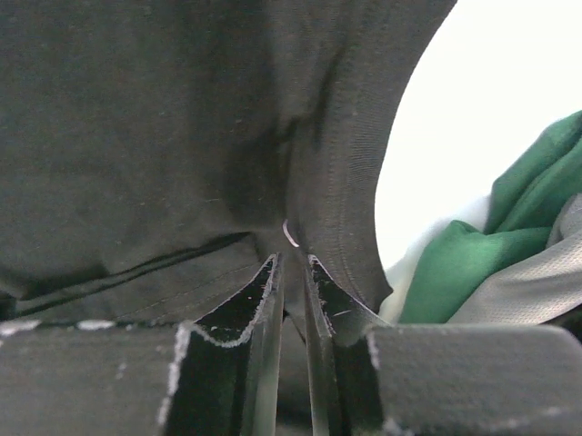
The camera is separated from the black cloth at [137, 136] by 13.2 cm.
The distance from the camera to the curved hem at [355, 182] is 14.9 cm.
The distance between the lens and pixel [449, 151] is 15.4 cm.
Out of pixel [254, 89] and pixel [141, 261], closest to the camera is pixel [254, 89].
Pixel [375, 142] lies at roughly 14.2 cm from the camera.
